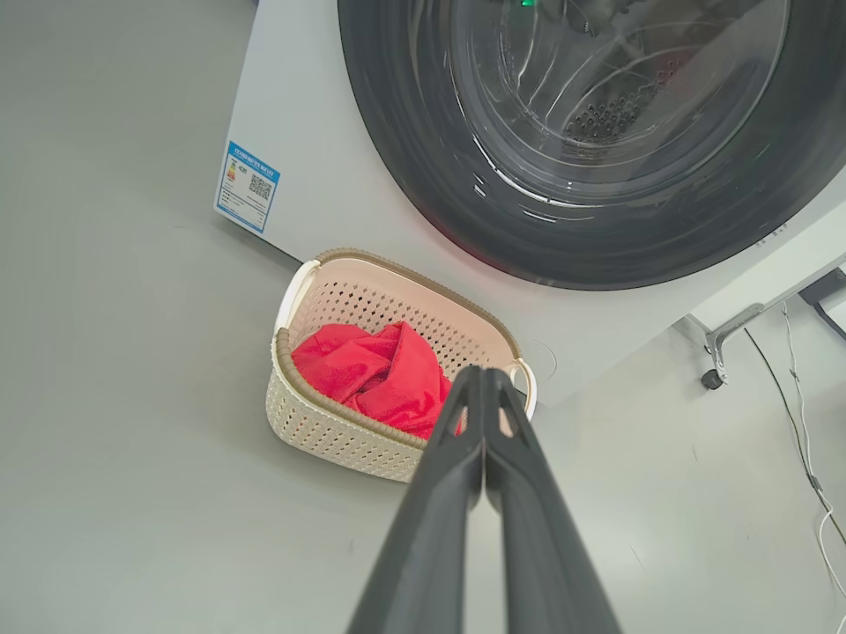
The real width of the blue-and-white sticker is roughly 67 mm.
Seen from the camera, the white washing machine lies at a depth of 463 mm.
